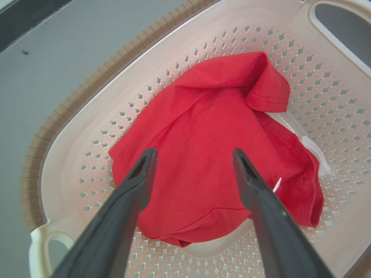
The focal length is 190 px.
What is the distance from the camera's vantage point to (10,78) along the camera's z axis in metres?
0.30

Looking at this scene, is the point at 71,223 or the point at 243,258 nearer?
the point at 71,223

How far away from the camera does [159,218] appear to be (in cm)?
19.4

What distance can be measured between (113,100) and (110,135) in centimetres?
4.5

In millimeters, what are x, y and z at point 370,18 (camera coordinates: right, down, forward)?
(133, -87, 122)

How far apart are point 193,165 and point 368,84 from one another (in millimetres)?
178

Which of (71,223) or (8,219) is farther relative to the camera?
(8,219)

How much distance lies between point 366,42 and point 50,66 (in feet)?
1.81

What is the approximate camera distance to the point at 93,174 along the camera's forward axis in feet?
0.70

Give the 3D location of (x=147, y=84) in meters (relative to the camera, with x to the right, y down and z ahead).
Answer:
(-0.041, -0.060, 0.209)

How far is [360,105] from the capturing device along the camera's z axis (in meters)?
0.16

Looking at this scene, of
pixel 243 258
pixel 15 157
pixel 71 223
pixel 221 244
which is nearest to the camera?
pixel 71 223

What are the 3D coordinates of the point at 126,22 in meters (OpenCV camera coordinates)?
(-0.097, -0.194, 0.315)

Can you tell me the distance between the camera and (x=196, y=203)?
191 mm

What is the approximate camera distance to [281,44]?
0.629 feet

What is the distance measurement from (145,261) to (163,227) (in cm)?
4.5

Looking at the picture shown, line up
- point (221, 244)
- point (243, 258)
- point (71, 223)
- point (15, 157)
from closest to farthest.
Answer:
point (71, 223) → point (243, 258) → point (221, 244) → point (15, 157)

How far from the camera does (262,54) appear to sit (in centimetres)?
19.7

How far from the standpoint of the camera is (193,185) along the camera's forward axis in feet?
0.65

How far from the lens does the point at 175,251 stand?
0.22m

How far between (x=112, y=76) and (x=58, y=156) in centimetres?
8.8

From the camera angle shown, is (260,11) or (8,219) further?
(8,219)

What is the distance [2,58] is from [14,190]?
21.6cm
